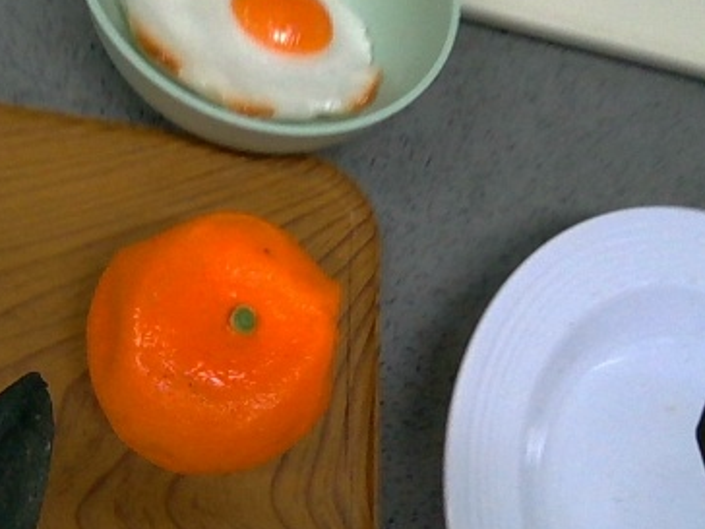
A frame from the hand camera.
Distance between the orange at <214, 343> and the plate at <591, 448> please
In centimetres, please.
16.8 centimetres

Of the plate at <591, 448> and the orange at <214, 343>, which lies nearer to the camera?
The orange is closest.

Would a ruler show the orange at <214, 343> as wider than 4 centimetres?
yep

